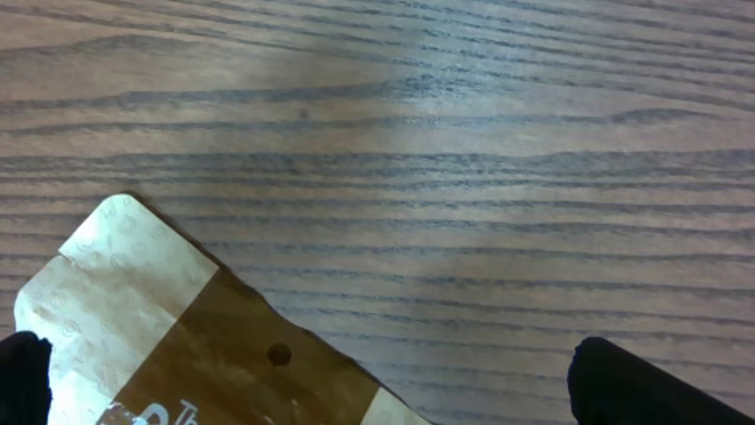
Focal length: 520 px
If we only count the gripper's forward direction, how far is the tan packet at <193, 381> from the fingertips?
Roughly 4.5 cm.

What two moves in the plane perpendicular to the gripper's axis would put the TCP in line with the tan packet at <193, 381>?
Left: 3.9 cm / down: 5.3 cm.

